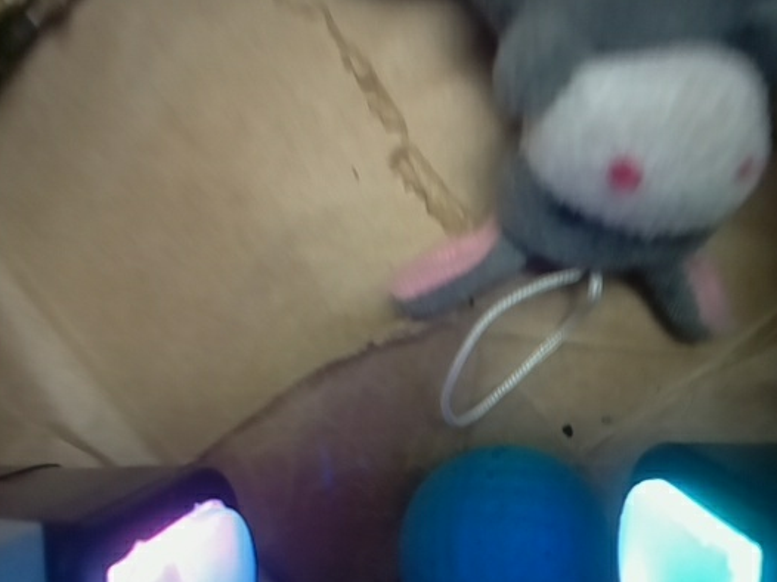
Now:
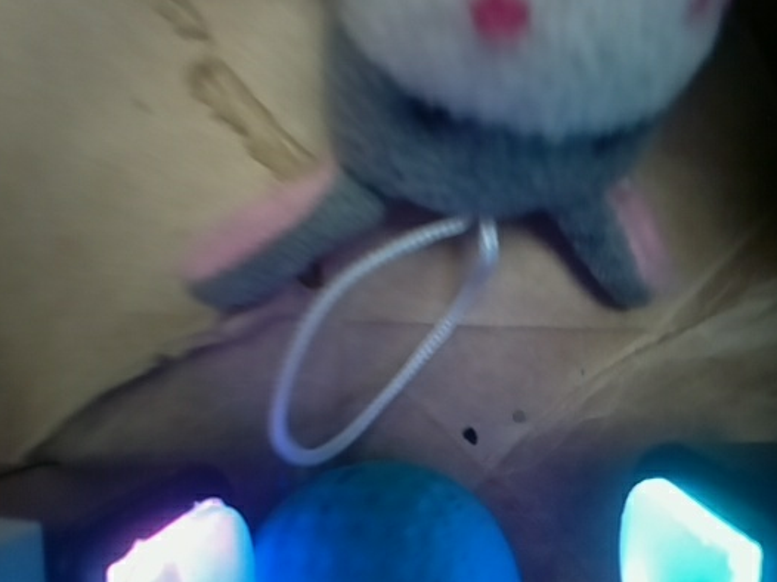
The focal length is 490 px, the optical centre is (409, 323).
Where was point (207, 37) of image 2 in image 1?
[404, 128]
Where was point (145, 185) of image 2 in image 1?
[354, 228]
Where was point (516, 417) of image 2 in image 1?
[604, 420]
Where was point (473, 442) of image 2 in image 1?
[569, 436]
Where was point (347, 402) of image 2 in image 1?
[479, 392]
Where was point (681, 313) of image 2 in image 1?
[740, 349]
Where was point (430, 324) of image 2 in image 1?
[543, 339]
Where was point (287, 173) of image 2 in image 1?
[453, 227]
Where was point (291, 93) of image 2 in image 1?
[460, 171]
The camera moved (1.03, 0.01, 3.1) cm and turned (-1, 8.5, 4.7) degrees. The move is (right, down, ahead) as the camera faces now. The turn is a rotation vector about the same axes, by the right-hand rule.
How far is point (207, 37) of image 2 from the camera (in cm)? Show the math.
Match in image 1: (404, 128)
Lens distortion: too large to triangulate
Depth by eye ≈ 6.8 cm
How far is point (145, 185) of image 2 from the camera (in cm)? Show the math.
Match in image 1: (354, 228)
Lens distortion: too large to triangulate
Depth by eye ≈ 7.0 cm
